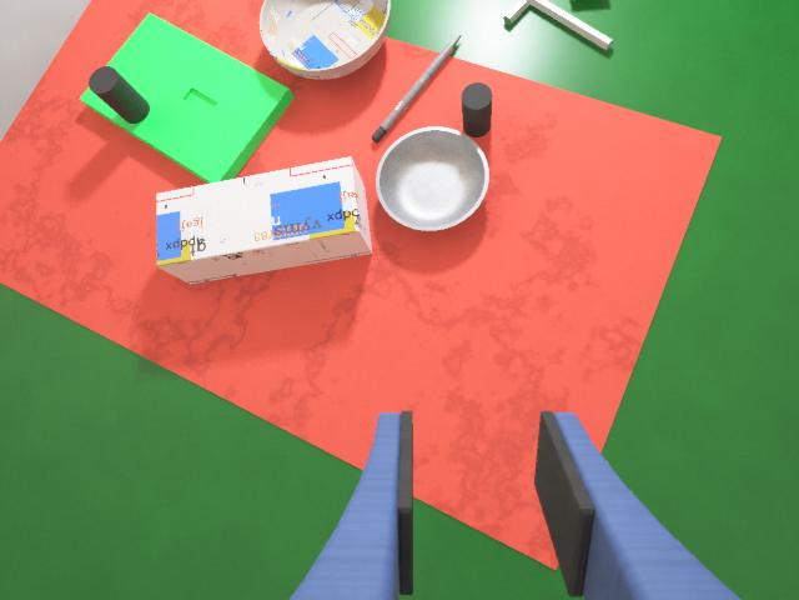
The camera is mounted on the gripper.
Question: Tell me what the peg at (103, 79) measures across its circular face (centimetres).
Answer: 2.6

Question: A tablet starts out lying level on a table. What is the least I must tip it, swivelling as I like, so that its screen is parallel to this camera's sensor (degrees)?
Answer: 16

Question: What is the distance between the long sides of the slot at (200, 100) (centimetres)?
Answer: 1.3

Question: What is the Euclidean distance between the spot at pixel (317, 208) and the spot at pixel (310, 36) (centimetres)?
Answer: 19.1

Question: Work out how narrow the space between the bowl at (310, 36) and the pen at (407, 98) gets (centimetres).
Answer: 4.1

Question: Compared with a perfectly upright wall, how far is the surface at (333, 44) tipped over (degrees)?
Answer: 90

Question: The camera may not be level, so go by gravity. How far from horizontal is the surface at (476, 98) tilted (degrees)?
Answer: 0

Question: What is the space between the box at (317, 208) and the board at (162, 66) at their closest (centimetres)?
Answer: 1.8

